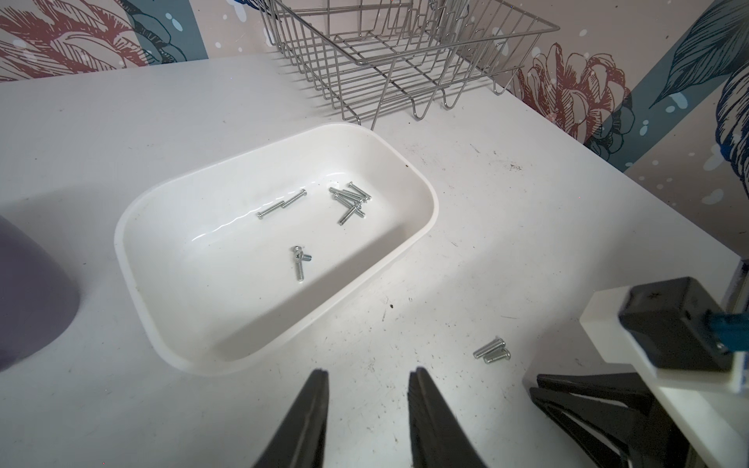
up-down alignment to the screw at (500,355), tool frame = Down by 12.2 centimetres
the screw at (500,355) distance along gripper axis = 10.7 centimetres
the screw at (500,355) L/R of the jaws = Right
